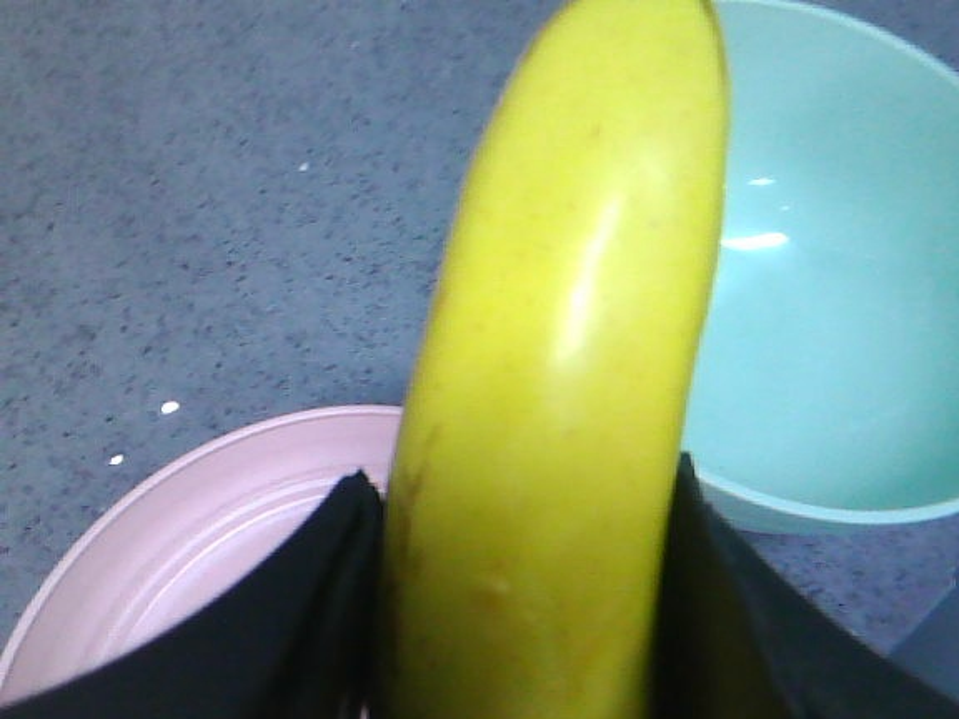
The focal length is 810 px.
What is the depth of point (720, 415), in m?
0.319
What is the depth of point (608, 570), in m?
0.099
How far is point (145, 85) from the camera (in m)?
0.363
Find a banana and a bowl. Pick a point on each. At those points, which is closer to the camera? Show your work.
Banana: at (530, 483), depth ≈ 9.6 cm
Bowl: at (878, 383), depth ≈ 31.4 cm
Comparison: 9.6 < 31.4
Answer: banana
